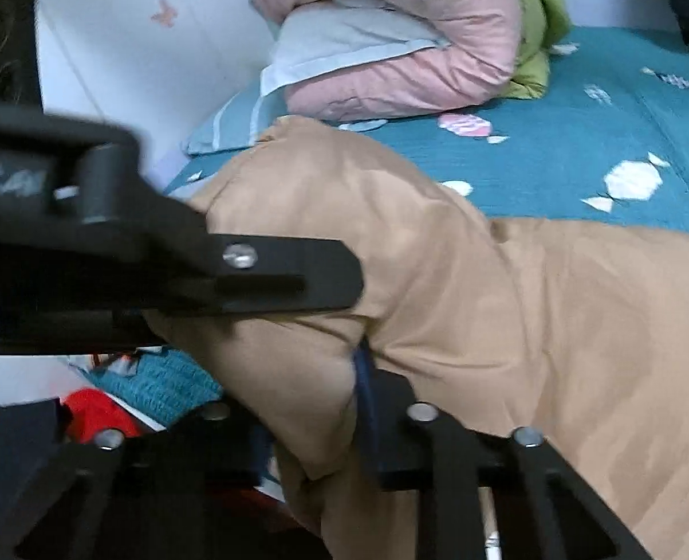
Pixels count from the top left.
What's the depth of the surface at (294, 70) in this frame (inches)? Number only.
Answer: 22.6
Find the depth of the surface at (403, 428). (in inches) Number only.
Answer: 3.3
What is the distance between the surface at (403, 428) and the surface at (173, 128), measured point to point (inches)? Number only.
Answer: 36.1
